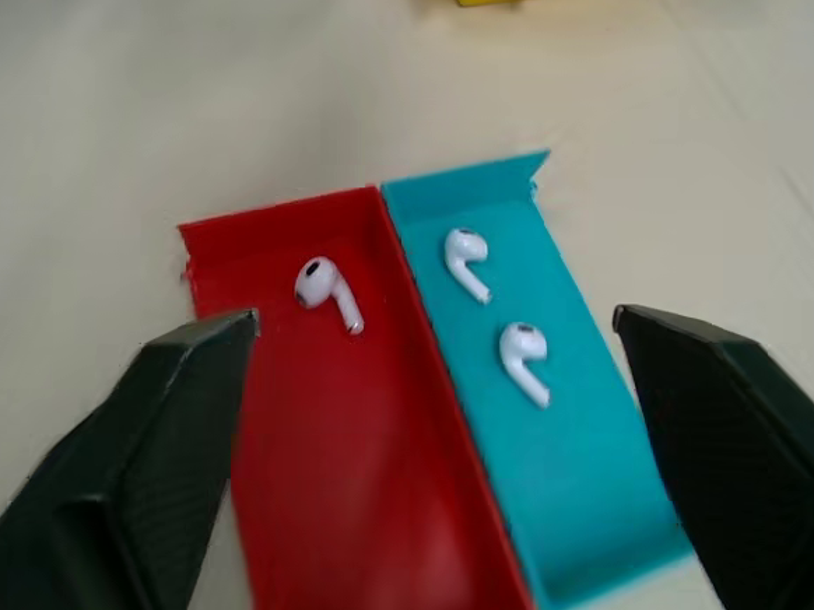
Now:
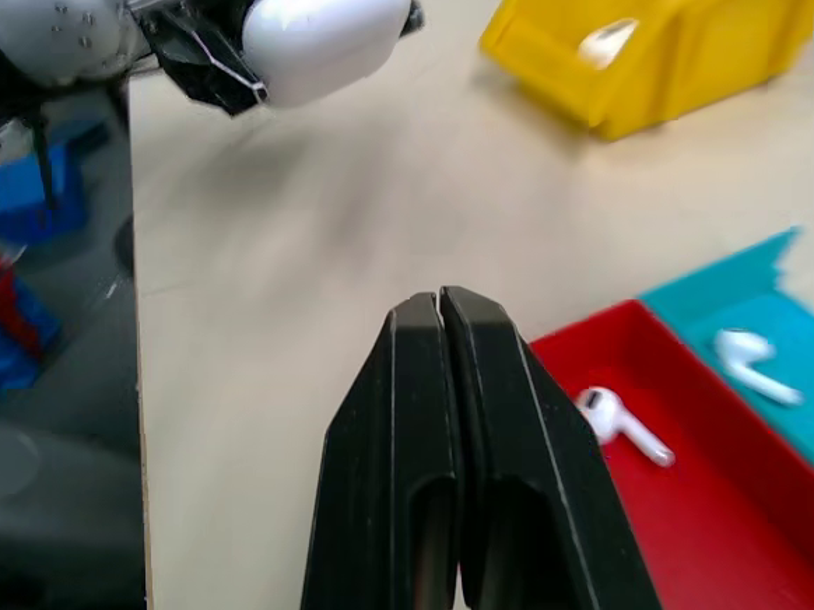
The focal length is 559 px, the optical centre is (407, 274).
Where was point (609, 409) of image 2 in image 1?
[326, 278]
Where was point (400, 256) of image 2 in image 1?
[202, 79]
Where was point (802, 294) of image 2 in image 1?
[548, 210]
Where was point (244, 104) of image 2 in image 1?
out of view
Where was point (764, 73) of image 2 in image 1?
out of view
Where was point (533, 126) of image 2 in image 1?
out of view
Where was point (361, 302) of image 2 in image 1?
[146, 120]
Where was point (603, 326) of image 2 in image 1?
[340, 204]
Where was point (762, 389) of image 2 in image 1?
[468, 285]
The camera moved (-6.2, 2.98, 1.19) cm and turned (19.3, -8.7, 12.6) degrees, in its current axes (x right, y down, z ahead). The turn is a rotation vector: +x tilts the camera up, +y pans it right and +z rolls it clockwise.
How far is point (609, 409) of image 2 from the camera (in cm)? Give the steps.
In image 1: (326, 278)
Lens distortion: small
Corrected for the turn = (326, 278) rotated by (-19.3, 8.7, -12.6) degrees = (434, 481)
Shift in x = 434 - 609 = -175 px
Pixels from centre = 434 - 407 = 27 px
Depth = (focal length · move right - pixels from centre · move ahead) / shift = (559 · (-6.2) - 27 · 1.19) / (-175) = (-3465.8 - 32.13) / (-175) = -3497.93 / (-175) = 20.0 cm
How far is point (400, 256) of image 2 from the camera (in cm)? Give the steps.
In image 1: (202, 79)
Lens distortion: small
Corrected for the turn = (202, 79) rotated by (-19.3, 8.7, -12.6) degrees = (286, 313)
Shift in x = 286 - 400 = -114 px
Pixels from centre = 286 - 407 = -121 px
Depth = (focal length · move right - pixels from centre · move ahead) / shift = (559 · (-6.2) - (-121) · 1.19) / (-114) = (-3465.8 - (-143.99)) / (-114) = -3321.81 / (-114) = 29.1 cm
